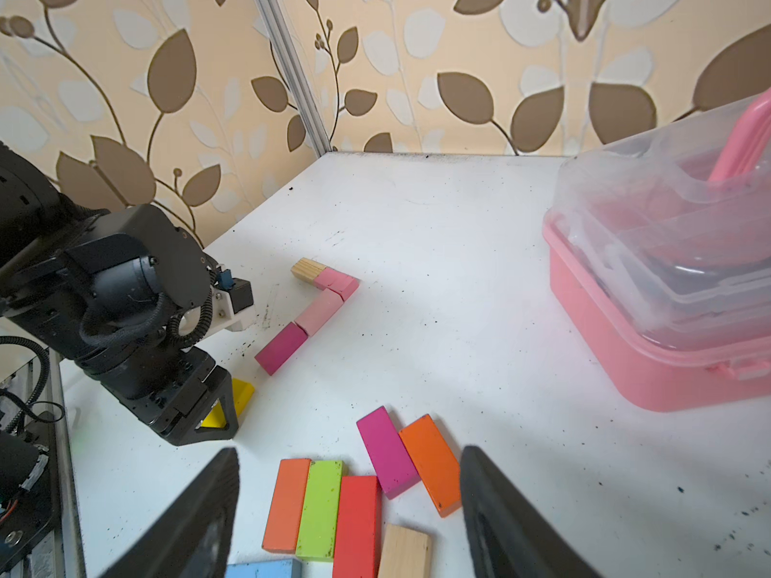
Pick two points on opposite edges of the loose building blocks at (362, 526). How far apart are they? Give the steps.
Actual size ≈ 3.2 cm
Edges: (337, 525), (381, 528)
Apparent size = √((381 − 337)² + (528 − 525)²) = 44 px
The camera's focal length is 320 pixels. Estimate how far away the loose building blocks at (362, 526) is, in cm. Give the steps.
Distance from the camera = focal length × actual size ÷ apparent size = 320 × 3.2 ÷ 44 = 23.3 cm
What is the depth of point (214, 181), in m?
0.75
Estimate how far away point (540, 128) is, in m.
0.49
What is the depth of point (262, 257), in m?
0.59
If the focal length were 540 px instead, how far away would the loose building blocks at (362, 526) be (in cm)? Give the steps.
Distance from the camera = focal length × actual size ÷ apparent size = 540 × 3.2 ÷ 44 = 39.3 cm
